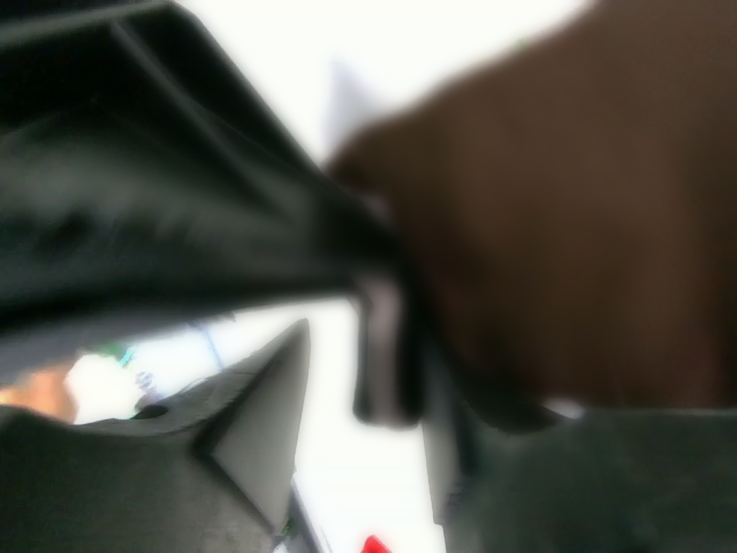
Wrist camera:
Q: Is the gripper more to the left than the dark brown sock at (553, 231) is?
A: Yes
